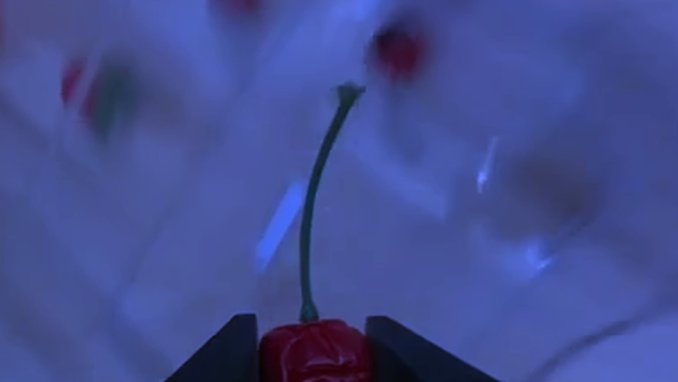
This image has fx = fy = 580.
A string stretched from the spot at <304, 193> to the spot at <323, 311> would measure 5.4 centimeters.
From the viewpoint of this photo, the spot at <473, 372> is 8.0 centimeters away.
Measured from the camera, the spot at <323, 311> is 25.7 centimeters away.
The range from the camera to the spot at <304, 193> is 25.6 centimeters.
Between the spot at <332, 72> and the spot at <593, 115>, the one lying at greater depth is the spot at <332, 72>.
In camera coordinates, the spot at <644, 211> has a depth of 21.1 centimeters.
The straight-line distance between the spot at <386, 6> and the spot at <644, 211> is 12.1 centimeters.
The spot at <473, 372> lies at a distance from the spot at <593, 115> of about 15.9 centimeters.
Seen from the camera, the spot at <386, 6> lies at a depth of 23.7 centimeters.
